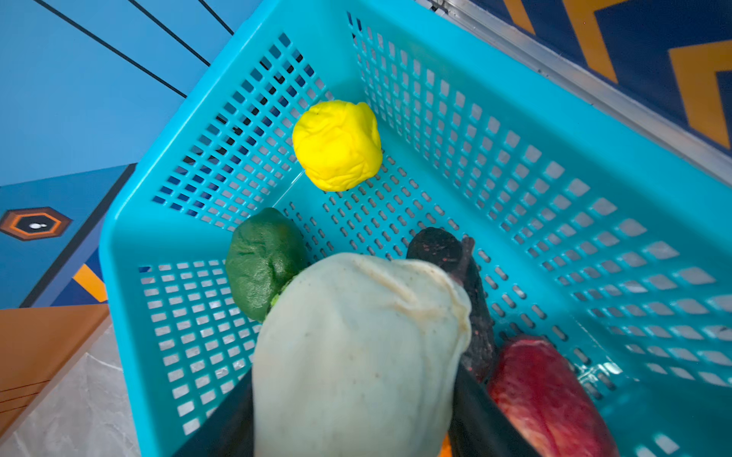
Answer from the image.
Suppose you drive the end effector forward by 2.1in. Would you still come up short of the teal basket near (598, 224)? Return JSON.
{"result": false}
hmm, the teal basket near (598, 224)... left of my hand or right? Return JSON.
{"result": "right"}
